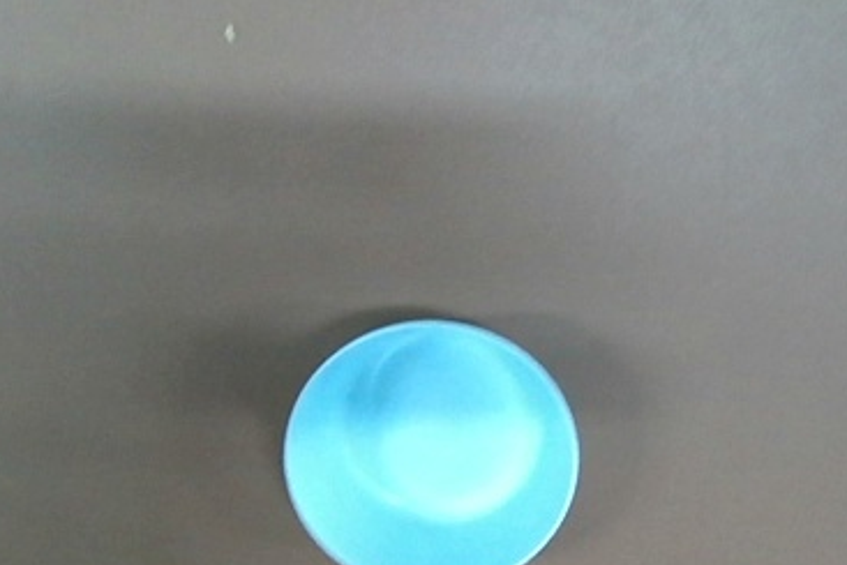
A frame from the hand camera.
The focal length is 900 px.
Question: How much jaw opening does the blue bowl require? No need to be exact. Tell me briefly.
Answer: For the blue bowl, the width is 118 mm.

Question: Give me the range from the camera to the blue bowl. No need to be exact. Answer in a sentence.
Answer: The distance from the camera to the blue bowl is 403 mm.

